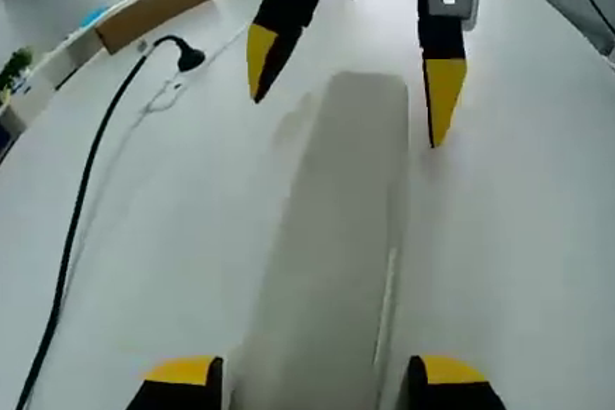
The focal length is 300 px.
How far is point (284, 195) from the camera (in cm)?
17.7
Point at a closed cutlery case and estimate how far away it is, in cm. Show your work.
Location: (324, 290)
Opposite edges: (264, 269), (394, 285)
Size in pixels = √((394 − 264)² + (285 − 269)²) = 131 px
Real size ≈ 6.7 cm
Distance from the camera = focal length × real size ÷ size in pixels = 300 × 6.7 ÷ 131 = 15.3 cm
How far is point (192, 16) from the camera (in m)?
0.478
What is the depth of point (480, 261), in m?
0.139
